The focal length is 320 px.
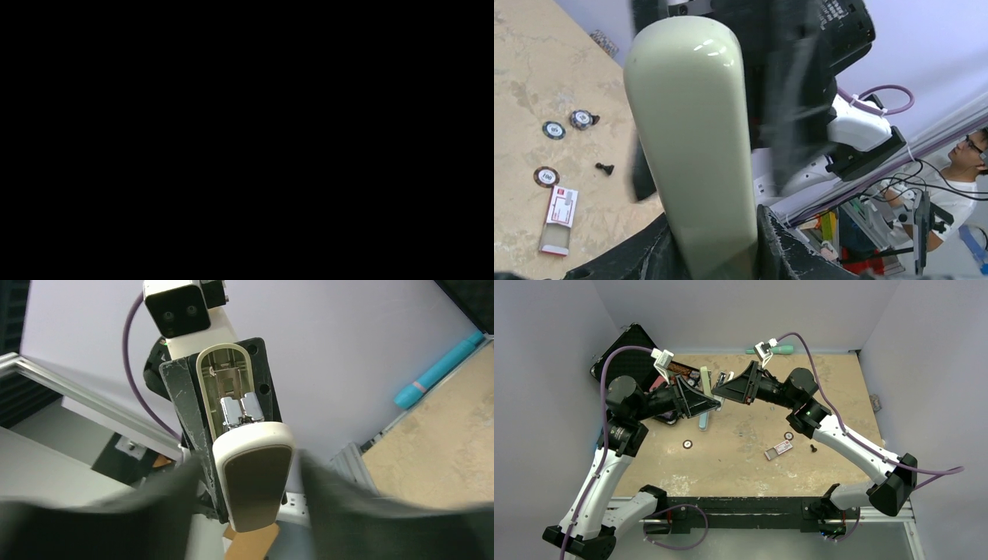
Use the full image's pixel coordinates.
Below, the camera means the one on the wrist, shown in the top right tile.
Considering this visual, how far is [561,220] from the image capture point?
0.499 metres

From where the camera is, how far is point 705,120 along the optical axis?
79mm

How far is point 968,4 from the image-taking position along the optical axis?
0.671 meters

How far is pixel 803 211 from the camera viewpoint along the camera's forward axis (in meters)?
0.936

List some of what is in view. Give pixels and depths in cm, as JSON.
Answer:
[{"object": "stapler", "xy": [702, 138], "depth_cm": 8.2}]

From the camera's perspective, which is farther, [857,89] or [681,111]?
[857,89]

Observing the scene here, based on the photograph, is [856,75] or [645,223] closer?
[645,223]

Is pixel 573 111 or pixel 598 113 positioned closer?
pixel 573 111

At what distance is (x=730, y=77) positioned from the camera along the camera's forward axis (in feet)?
0.243

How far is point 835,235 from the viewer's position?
1.150 meters

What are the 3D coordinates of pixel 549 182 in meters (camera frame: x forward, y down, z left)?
(0.527, 0.071, 0.318)

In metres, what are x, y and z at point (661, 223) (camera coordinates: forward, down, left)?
(0.111, 0.029, 0.028)

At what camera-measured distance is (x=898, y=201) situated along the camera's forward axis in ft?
2.958

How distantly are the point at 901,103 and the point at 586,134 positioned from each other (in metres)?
0.719

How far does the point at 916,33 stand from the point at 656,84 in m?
0.786

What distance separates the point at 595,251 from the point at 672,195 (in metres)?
0.514

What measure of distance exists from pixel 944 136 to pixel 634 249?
82.8 cm

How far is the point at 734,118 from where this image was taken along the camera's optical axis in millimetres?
80
